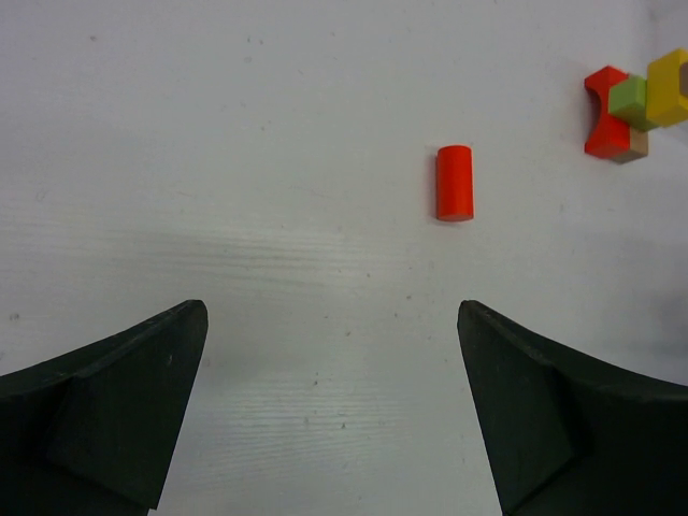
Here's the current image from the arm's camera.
Which is further off, the spot at 260,290 or the spot at 560,303?
A. the spot at 560,303
B. the spot at 260,290

A

Which is further off, the spot at 253,206 or the spot at 576,458?
A. the spot at 576,458
B. the spot at 253,206

B

Which is further off, the spot at 579,464 or the spot at 564,76?
A. the spot at 564,76
B. the spot at 579,464

A

Give me the range from the camera to the spot at 535,367.
A. 8.8cm
B. 2.1cm
C. 18.2cm
D. 4.3cm

A

How distant is the spot at 253,206 from the spot at 579,464?
A. 21.4cm
B. 13.0cm

A

